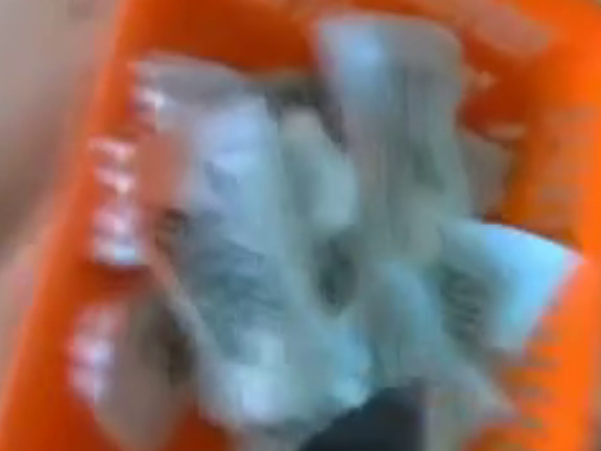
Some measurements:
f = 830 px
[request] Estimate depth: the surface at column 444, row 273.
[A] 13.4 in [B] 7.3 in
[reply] B
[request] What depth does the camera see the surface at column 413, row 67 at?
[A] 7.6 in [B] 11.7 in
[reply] A
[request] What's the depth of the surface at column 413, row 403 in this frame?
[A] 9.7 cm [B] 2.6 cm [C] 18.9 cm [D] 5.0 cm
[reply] A
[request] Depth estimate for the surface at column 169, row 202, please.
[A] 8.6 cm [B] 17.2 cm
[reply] B
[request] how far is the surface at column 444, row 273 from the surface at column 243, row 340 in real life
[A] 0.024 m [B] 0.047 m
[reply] B
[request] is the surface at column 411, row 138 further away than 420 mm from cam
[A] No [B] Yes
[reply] A
